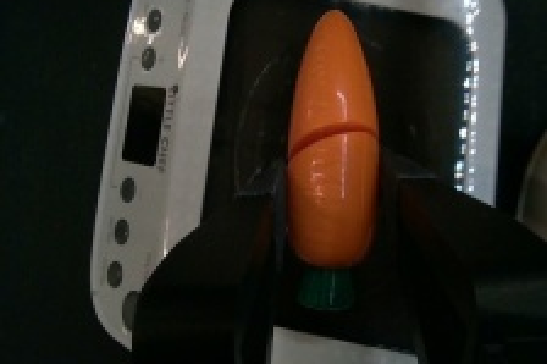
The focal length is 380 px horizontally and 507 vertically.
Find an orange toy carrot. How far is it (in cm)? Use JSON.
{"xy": [333, 135], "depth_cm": 13.4}
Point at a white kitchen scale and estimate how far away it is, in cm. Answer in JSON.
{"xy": [223, 18], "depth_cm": 18.6}
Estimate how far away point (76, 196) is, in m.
0.200
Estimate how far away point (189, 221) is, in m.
0.177
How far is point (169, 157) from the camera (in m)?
0.183
